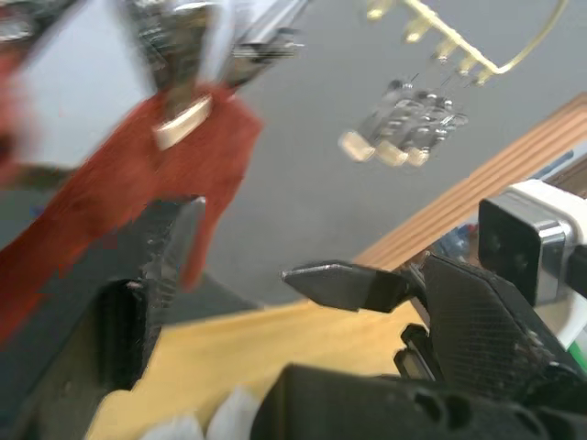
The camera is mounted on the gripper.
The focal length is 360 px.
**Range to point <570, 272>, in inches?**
5.4

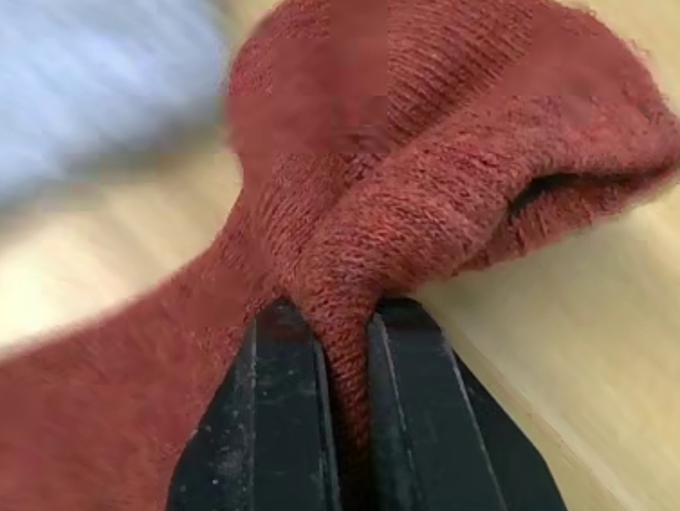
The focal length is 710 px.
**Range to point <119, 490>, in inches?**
3.8

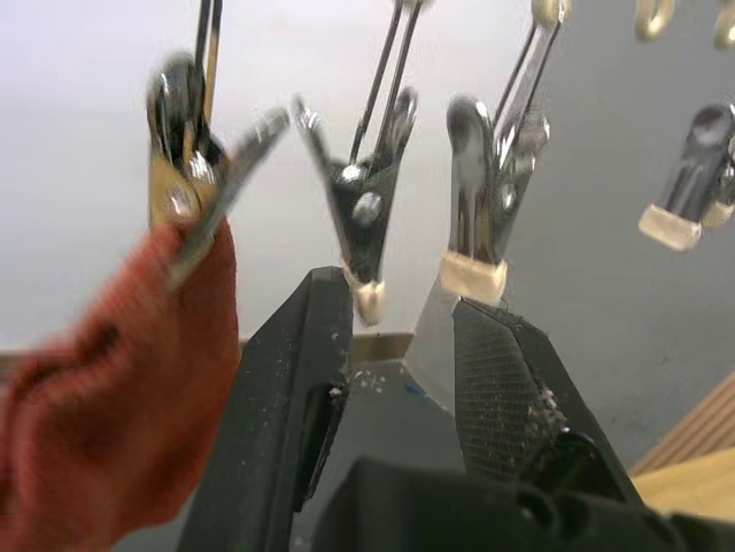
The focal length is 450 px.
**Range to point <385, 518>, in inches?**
1.7

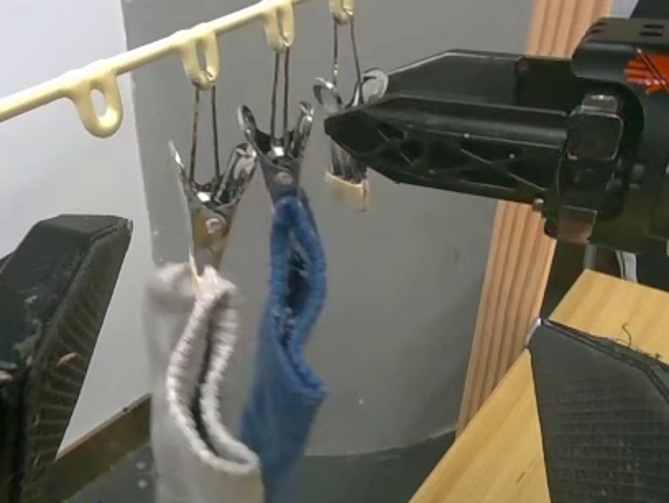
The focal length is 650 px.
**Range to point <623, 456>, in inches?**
3.2

